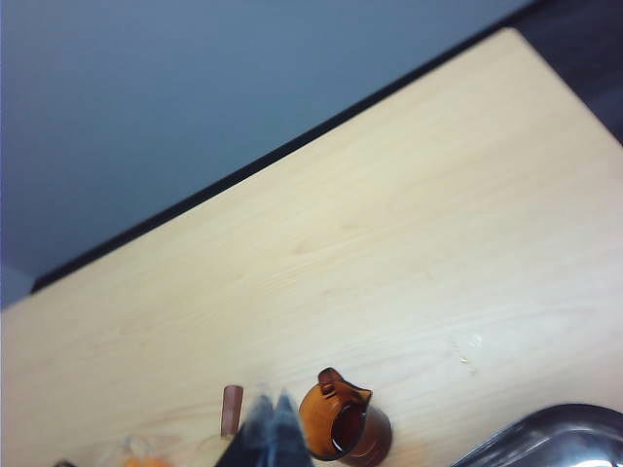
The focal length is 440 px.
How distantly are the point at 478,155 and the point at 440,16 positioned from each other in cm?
113.4

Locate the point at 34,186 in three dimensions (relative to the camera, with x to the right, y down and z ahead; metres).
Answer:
(-1.046, -0.170, 1.646)

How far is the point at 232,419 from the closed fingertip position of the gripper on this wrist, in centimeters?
34.6

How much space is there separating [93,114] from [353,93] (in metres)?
0.878

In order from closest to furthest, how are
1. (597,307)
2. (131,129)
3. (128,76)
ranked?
1. (597,307)
2. (128,76)
3. (131,129)

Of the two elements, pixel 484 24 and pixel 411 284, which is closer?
pixel 411 284

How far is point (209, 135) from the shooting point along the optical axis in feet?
5.262

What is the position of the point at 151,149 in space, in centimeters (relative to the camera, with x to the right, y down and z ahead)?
(-59.9, -30.0, 160.5)

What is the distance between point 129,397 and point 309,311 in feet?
0.873

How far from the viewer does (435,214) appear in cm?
47.0

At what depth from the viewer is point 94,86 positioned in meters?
1.395

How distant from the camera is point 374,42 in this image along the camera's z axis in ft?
4.753

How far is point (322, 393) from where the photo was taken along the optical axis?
0.361 metres

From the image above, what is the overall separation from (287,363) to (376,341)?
101mm

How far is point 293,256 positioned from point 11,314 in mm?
673

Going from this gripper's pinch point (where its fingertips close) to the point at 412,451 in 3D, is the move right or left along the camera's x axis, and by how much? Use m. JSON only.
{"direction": "right", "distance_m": 0.084}

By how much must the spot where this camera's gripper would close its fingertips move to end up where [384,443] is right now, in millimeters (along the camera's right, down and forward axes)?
(63, 130, 256)

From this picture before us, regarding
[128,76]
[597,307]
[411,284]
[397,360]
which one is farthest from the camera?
[128,76]

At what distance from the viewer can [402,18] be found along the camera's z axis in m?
1.404

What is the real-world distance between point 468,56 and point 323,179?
0.248m

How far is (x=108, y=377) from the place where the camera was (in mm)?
604

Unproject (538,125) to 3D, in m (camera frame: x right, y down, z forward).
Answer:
(0.231, -0.111, 0.463)

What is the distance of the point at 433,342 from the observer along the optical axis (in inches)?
15.47

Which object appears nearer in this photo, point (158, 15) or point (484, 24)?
point (158, 15)

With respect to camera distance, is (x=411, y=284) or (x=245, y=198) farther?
(x=245, y=198)

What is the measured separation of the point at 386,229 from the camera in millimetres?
494

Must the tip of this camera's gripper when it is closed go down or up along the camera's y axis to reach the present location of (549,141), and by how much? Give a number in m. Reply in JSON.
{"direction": "up", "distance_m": 0.128}
